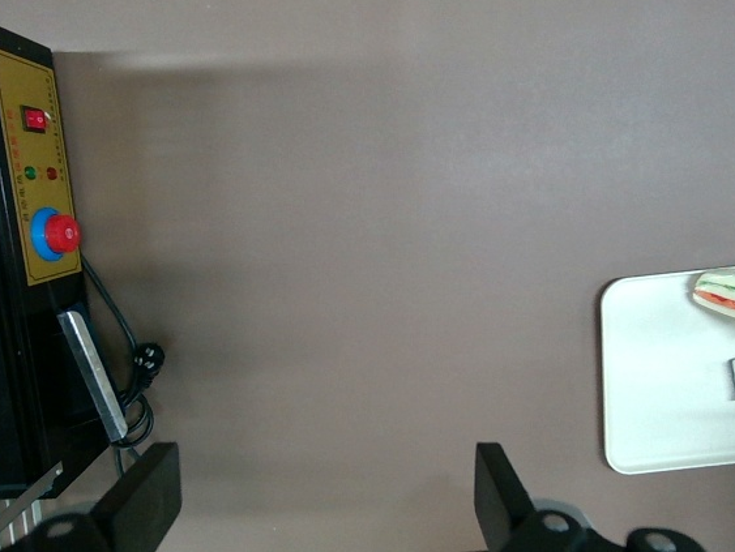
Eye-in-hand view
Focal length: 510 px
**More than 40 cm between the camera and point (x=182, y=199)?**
yep

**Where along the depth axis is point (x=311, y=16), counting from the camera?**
21.7 in.

